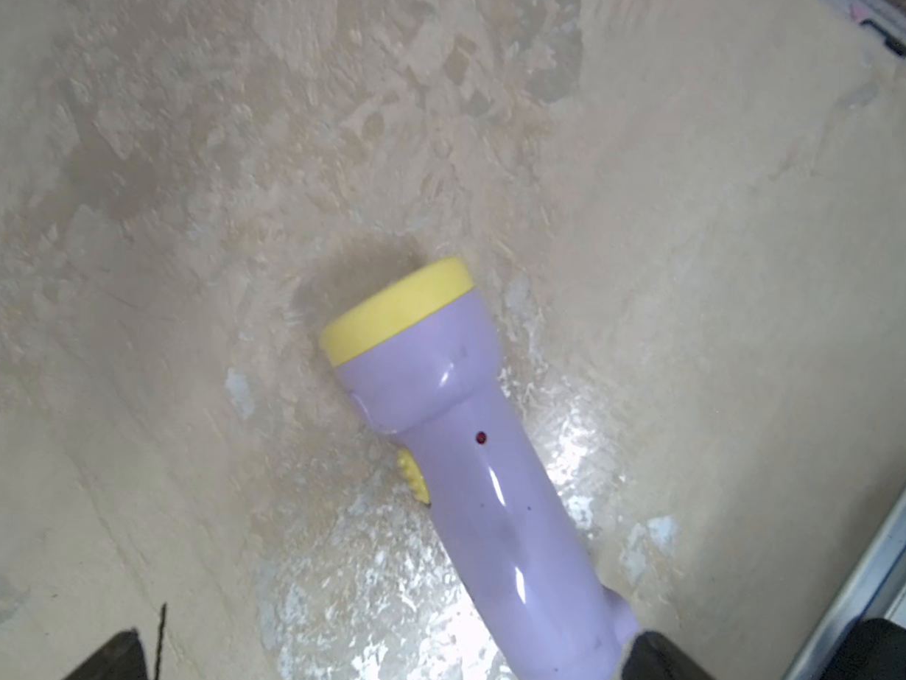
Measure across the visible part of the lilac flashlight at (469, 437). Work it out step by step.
Physical size ≈ 11.9 cm
Endpoints: (383, 290), (611, 677)
Size in pixels = √((611 − 383)² + (677 − 290)²) = 449 px
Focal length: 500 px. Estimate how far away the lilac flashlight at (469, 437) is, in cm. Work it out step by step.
Depth = focal length × physical size / size in pixels = 500 × 11.9 / 449 = 13.3 cm
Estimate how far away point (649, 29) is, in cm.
16.4
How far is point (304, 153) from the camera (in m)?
0.164
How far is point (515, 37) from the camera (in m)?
0.163
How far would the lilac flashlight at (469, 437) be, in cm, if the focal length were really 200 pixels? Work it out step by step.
Depth = focal length × physical size / size in pixels = 200 × 11.9 / 449 = 5.3 cm
